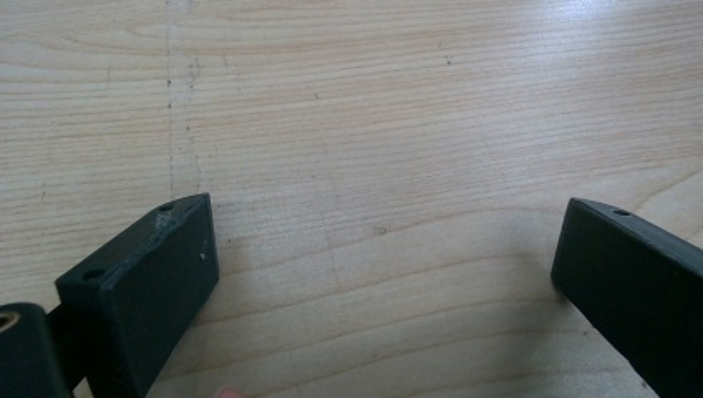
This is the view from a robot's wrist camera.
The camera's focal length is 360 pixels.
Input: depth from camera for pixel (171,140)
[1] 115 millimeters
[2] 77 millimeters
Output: [1] 115 millimeters
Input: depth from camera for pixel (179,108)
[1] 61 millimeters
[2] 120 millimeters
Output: [2] 120 millimeters
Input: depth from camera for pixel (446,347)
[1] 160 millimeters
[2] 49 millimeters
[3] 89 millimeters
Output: [3] 89 millimeters
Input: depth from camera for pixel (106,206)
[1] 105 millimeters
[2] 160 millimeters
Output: [1] 105 millimeters
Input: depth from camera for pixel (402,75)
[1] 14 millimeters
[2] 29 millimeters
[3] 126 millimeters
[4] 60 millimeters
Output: [3] 126 millimeters
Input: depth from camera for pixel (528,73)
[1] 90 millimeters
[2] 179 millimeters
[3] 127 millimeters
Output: [3] 127 millimeters
